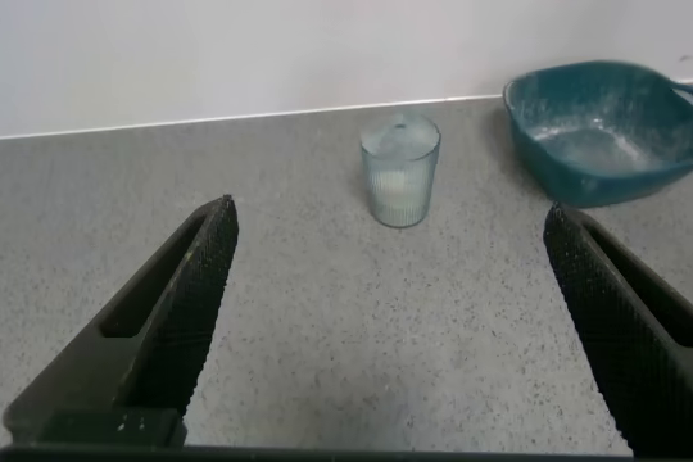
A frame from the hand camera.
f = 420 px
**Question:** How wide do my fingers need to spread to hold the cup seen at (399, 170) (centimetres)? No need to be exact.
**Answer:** roughly 7 cm

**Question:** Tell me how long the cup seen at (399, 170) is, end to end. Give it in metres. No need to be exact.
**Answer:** roughly 0.13 m

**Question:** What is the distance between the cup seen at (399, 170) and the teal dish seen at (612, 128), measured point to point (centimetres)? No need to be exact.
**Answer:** roughly 35 cm

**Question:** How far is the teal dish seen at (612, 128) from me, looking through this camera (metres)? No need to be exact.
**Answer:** roughly 0.56 m

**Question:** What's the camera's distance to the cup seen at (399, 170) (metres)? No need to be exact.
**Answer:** roughly 0.41 m

